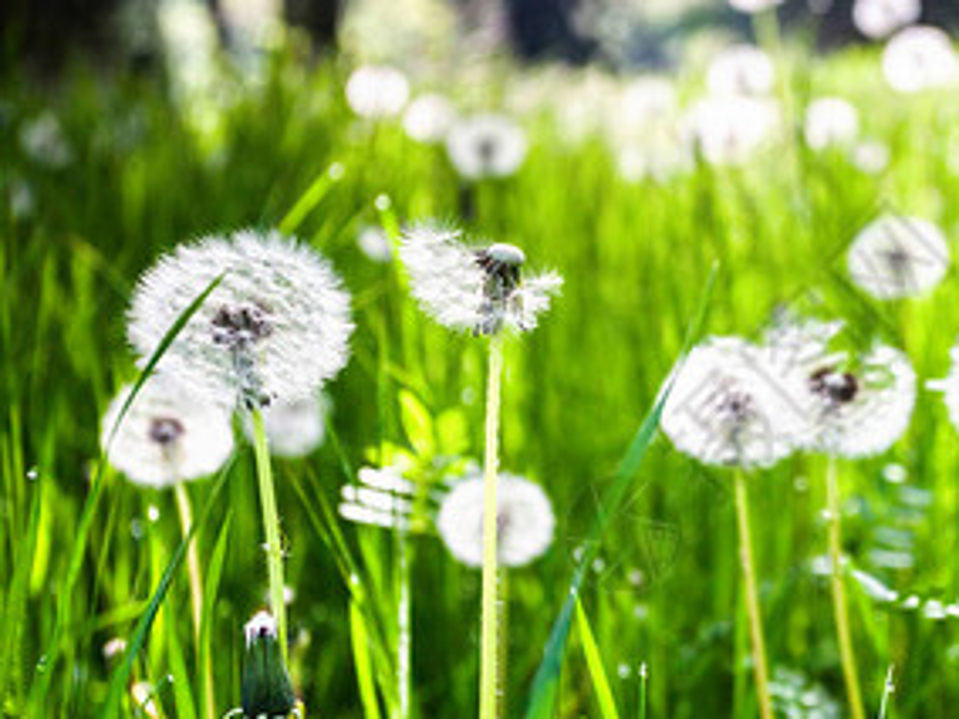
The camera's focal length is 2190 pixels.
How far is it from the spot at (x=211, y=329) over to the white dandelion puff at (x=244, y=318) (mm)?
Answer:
Approximately 8 mm.
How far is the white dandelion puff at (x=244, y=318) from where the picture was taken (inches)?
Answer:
About 17.8 in from the camera.
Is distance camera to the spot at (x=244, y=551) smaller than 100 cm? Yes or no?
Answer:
Yes
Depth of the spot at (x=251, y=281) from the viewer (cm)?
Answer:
It's roughly 45.8 cm from the lens.
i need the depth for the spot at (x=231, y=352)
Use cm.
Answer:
Maybe 45.0 cm.
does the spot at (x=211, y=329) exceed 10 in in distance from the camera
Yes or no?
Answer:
Yes
